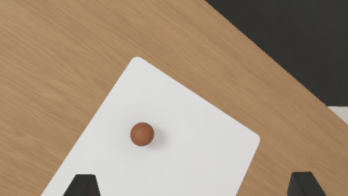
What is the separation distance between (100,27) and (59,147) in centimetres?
20.5

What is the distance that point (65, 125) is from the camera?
0.403 metres

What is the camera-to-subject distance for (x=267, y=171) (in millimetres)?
513

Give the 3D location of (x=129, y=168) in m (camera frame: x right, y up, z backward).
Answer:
(-0.075, -0.119, -0.430)

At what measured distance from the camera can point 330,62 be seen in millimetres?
754

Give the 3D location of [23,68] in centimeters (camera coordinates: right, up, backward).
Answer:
(-22.8, 4.5, -38.7)

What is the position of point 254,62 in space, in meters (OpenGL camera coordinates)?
(0.177, 0.077, -0.509)

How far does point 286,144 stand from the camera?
1.736 feet

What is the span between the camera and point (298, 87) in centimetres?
54.3

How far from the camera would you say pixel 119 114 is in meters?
0.425

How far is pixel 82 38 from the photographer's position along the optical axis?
1.349 ft

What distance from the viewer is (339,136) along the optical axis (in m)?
0.578

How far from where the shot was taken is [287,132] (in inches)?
20.89

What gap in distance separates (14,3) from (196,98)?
1.098 feet
